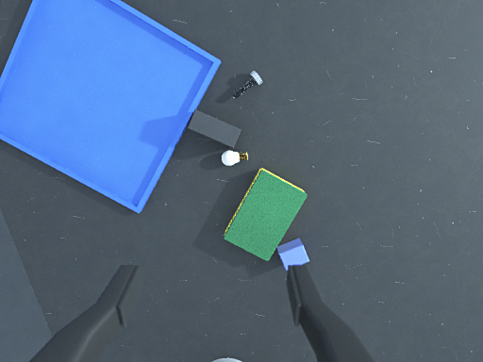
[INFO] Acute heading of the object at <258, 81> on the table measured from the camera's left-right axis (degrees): 40°
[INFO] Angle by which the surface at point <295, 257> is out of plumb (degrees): 90°
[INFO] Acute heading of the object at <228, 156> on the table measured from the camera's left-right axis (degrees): 6°
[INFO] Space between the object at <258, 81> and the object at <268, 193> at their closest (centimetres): 9.7 cm
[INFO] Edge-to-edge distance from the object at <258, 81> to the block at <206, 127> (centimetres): 3.2 cm
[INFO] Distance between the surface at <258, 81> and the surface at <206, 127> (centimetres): 9.0 cm
